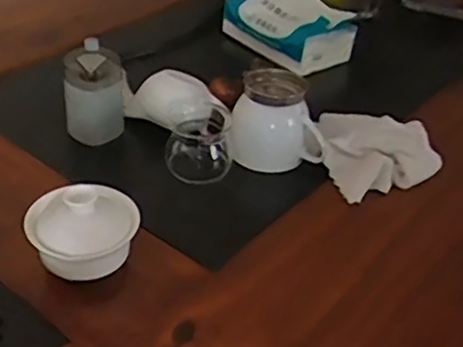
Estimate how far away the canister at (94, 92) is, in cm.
65.2
